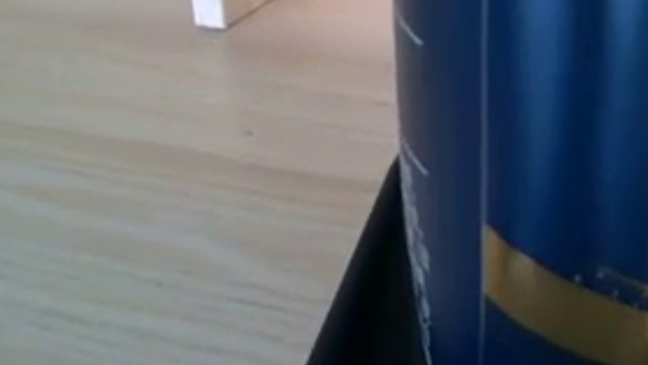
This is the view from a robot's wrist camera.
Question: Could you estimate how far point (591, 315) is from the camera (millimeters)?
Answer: The camera is 61 mm from point (591, 315).

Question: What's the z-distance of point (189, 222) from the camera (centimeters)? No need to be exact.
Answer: About 28 cm from the camera.

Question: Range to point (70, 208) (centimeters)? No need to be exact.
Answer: The depth is 29 cm.

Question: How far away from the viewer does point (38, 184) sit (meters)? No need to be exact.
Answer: It's 0.30 m away.

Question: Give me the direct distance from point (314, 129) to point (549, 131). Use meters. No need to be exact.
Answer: 0.28 m

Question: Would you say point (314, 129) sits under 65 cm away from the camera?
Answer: yes

